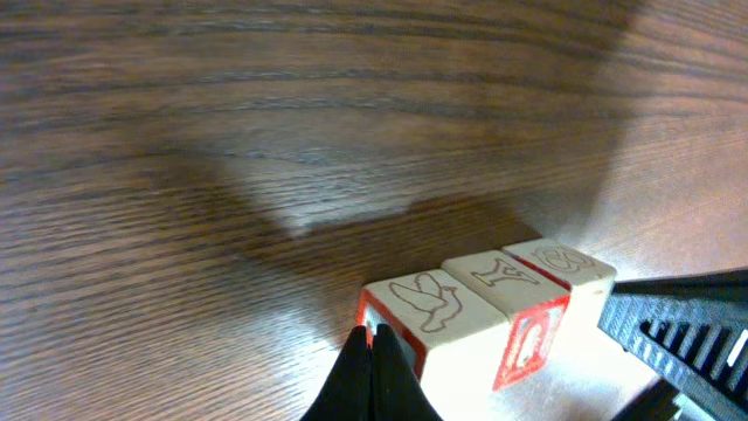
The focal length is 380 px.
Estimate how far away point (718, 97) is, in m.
0.209
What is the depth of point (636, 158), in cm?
18.0
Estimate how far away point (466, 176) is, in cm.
11.8
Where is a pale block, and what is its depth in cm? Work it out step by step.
Position in the image: (523, 294)
Opposite edges: (493, 250), (541, 366)
Size in pixels = √((541 − 493)² + (366 − 250)²) = 126 px
True size ≈ 4.1 cm
Distance from the camera = focal length × true size / size in pixels = 380 × 4.1 / 126 = 12.4 cm
